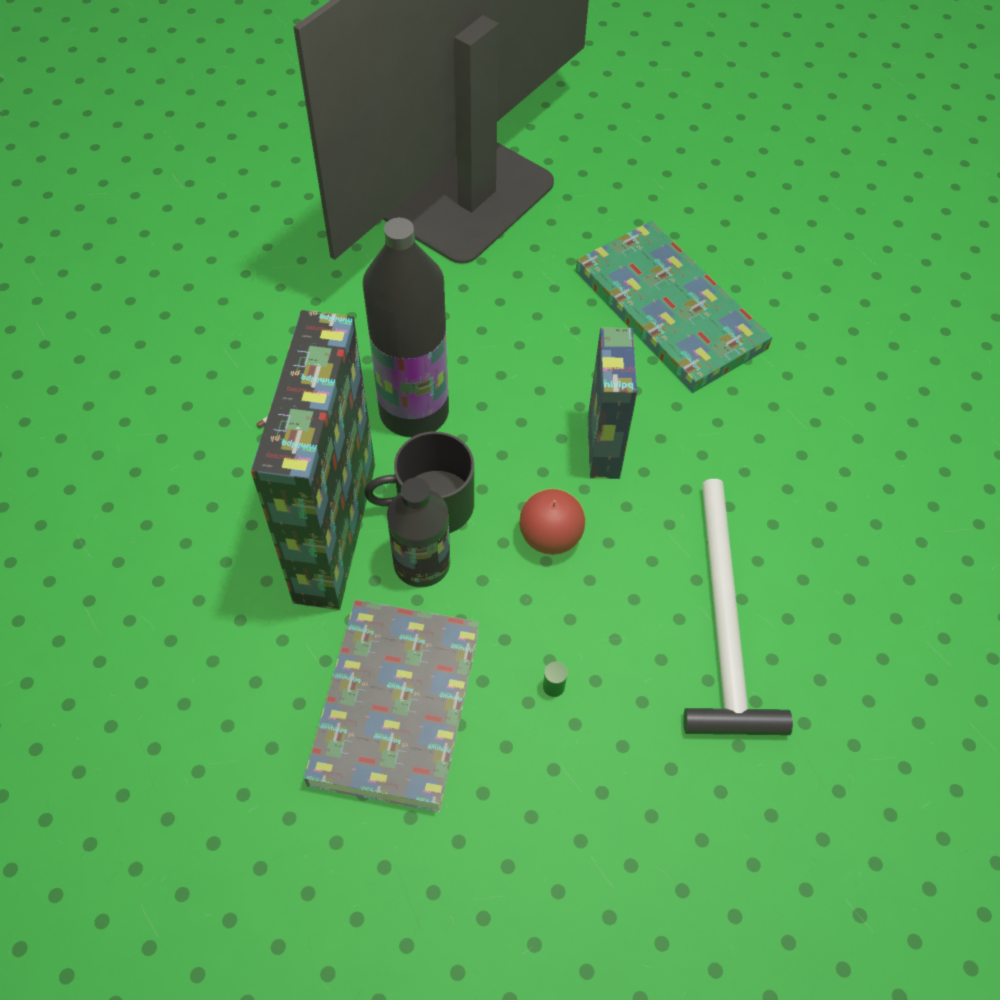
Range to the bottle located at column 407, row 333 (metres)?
The camera is 1.21 metres from the bottle located at column 407, row 333.

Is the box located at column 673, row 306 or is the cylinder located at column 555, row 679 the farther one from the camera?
It would be the box.

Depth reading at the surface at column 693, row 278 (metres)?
1.49 metres.

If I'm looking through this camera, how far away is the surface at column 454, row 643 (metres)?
Somewhere near 1.21 metres.

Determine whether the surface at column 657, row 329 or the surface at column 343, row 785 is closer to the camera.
Pretty sure it's the surface at column 343, row 785.

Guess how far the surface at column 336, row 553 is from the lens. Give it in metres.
Depth: 1.20 metres.

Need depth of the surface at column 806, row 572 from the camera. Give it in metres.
That's 1.29 metres.

